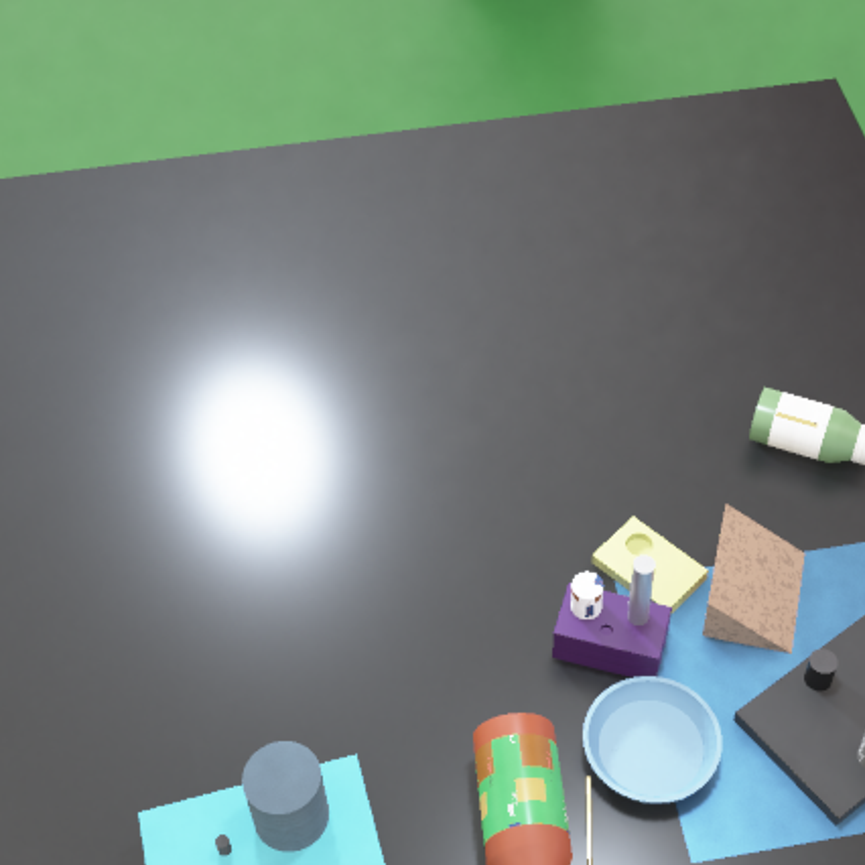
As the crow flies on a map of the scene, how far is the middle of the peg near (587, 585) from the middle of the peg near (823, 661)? 16.6 cm
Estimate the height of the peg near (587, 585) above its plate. 2.7 cm
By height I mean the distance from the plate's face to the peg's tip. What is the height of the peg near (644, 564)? 6.6 cm
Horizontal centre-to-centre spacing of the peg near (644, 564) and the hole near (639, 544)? 7.7 cm
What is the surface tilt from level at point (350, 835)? 0°
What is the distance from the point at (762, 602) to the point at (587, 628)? 13.2 cm
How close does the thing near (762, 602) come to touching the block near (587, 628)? 2.4 cm
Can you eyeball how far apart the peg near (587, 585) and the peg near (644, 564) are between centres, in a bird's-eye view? 3.7 cm
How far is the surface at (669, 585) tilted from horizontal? 0°
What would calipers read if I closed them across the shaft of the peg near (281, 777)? 4.8 cm
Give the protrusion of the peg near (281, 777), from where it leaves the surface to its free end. 5.5 cm
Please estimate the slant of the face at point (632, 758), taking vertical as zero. 90°
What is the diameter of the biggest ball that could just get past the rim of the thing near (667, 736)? 8.6 cm
